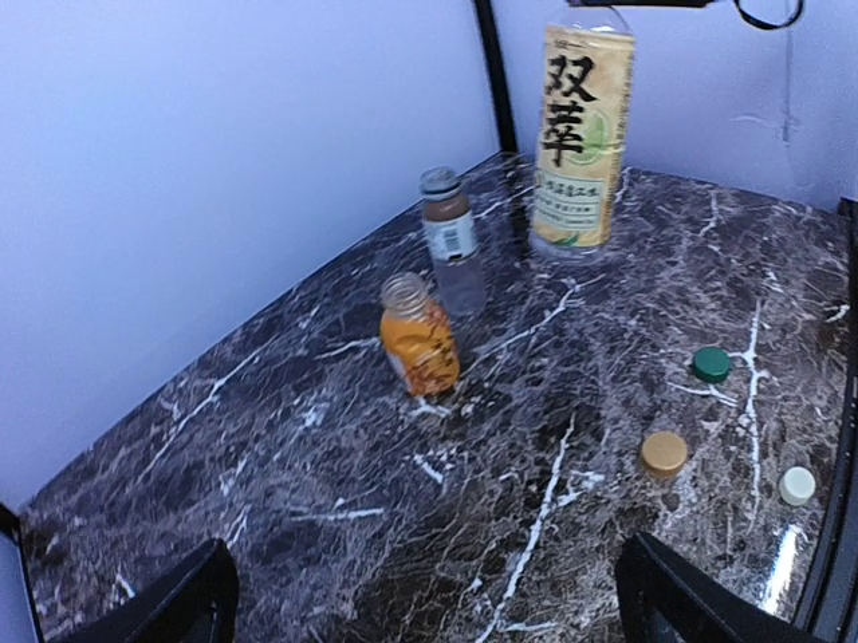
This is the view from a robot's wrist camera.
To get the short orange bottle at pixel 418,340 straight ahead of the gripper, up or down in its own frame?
down
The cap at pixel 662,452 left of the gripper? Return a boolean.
False
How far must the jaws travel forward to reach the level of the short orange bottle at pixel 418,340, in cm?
30.1
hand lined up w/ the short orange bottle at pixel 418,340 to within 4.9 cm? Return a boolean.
False
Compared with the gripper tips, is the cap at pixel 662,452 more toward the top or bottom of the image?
Top
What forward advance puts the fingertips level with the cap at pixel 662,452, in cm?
18.9
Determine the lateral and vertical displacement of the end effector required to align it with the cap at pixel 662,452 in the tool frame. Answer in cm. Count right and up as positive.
(19.0, -13.6)
